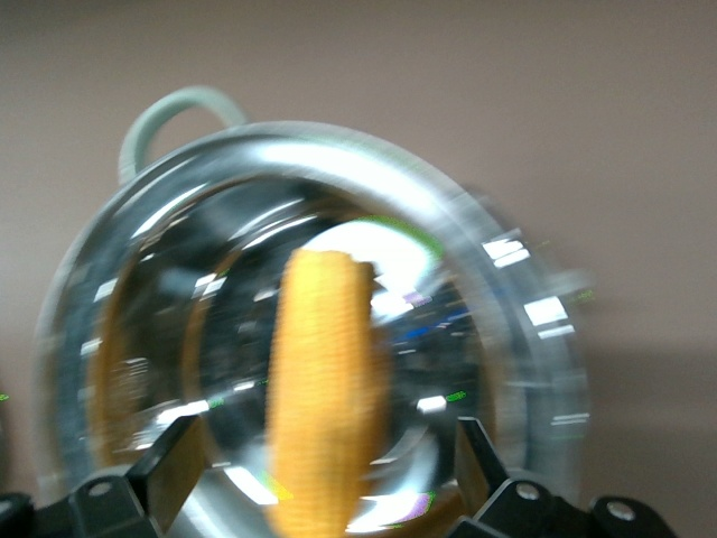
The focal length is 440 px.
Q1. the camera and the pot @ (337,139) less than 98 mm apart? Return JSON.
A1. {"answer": false}

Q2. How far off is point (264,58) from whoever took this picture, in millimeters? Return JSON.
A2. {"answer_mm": 346}

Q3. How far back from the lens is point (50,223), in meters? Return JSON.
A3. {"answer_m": 0.404}

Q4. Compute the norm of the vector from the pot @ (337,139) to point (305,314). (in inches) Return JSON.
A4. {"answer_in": 2.9}

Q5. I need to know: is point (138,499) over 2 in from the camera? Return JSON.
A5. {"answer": true}

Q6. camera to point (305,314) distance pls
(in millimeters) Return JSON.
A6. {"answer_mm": 182}

